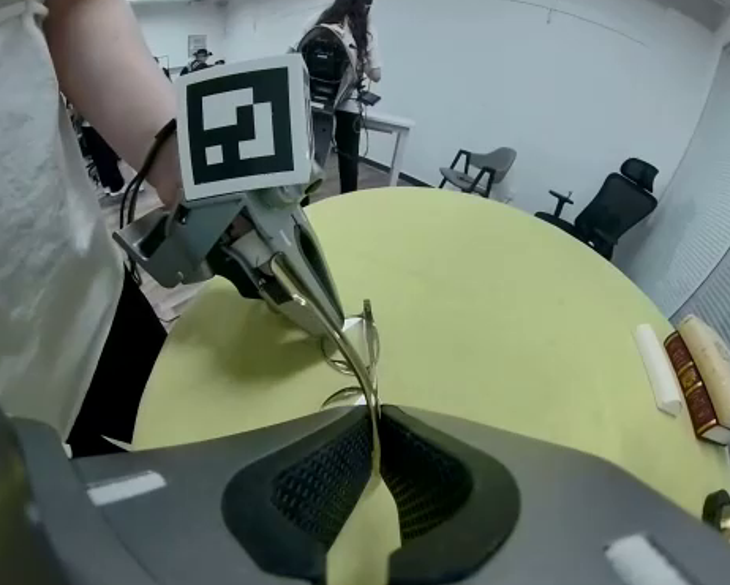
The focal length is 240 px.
<question>Are the camera and the surface at (506, 408) separated by more than 8 cm? Return a boolean.</question>
<answer>True</answer>
<question>Distance between the surface at (460, 162) and the surface at (520, 386) please
Use a full sentence.</question>
<answer>The distance from the surface at (460, 162) to the surface at (520, 386) is 242 cm.</answer>
<question>What distance separates the surface at (520, 386) from the camera? Use a full sentence.</question>
<answer>The surface at (520, 386) sits 20 cm from the camera.</answer>
<question>What distance is the surface at (460, 162) from the camera at? Use a full sentence.</question>
<answer>The camera is separated from the surface at (460, 162) by 204 cm.</answer>
